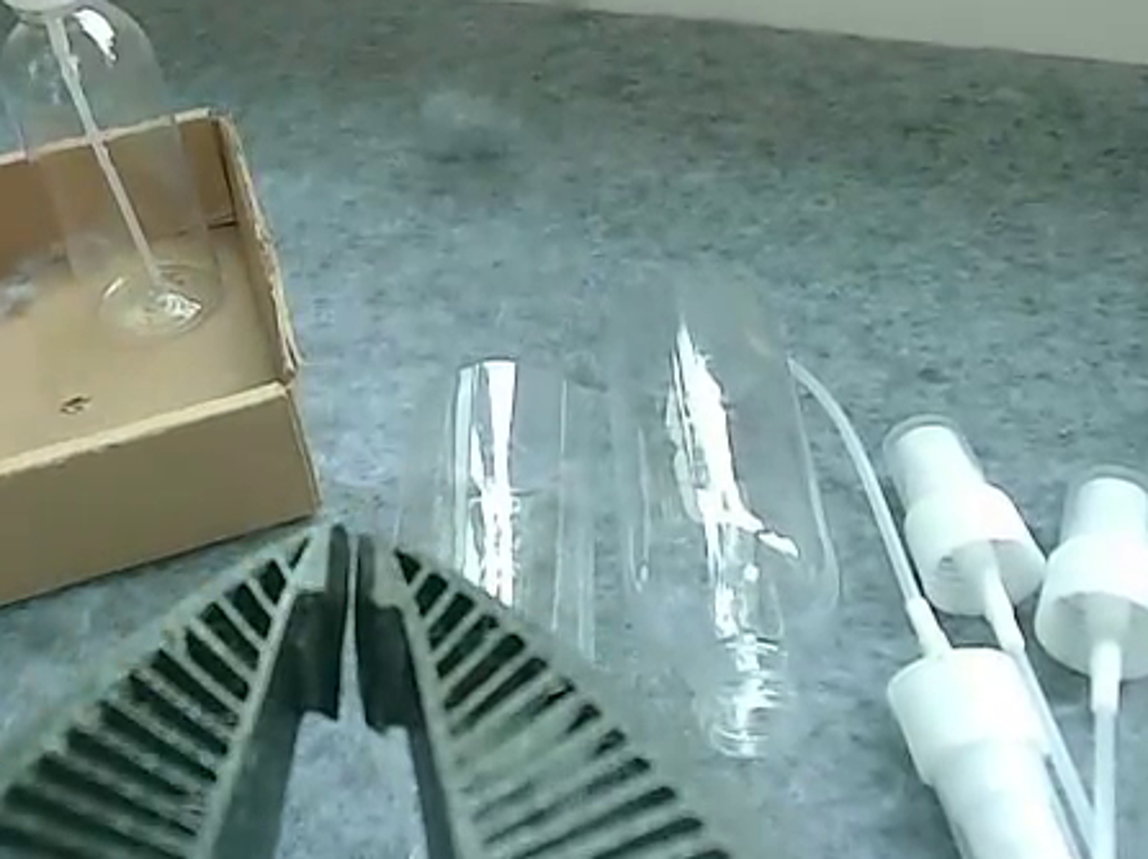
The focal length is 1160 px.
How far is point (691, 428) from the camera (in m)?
0.258
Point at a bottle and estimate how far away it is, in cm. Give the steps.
Position in the image: (83, 88)
Edge pixels: (5, 99), (149, 51)
Span in the image = √((149 - 5)² + (99 - 51)²) = 152 px
True span ≈ 3.9 cm
Depth = focal length · true span / span in the image = 1160 · 3.9 / 152 = 29.8 cm
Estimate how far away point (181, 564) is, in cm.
27.6
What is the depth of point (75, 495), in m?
0.256
